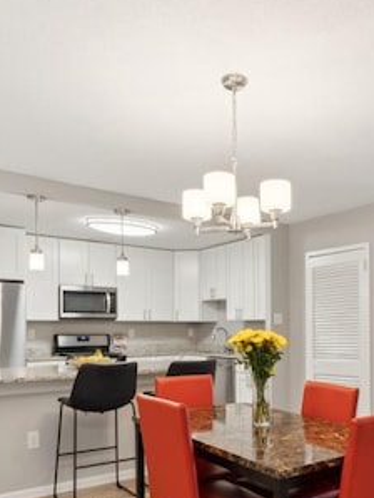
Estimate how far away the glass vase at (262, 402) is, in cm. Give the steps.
Opposite edges: (260, 377), (261, 428)
Physical size ≈ 25.0 cm
Apparent size = √((261 − 260)² + (428 − 377)²) = 51 px
Focal length ≈ 470 px
Depth = focal length × physical size / apparent size = 470 × 25.0 / 51 = 230.4 cm
